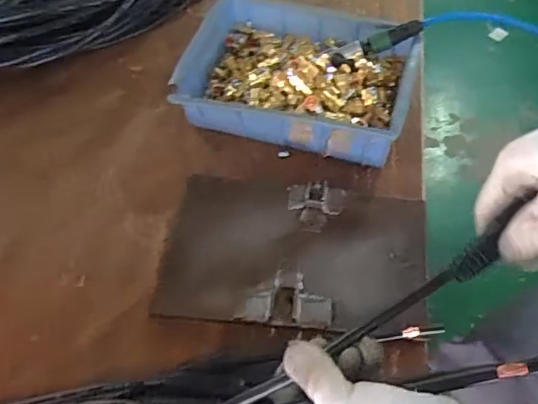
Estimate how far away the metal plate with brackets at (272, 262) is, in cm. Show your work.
Edges: (163, 248), (426, 269)
Actual span ≈ 30.4 cm
Span in the image = √((426 − 163)² + (269 − 248)²) = 264 px
Focal length ≈ 520 px
Depth = focal length × actual span / span in the image = 520 × 30.4 / 264 = 59.9 cm
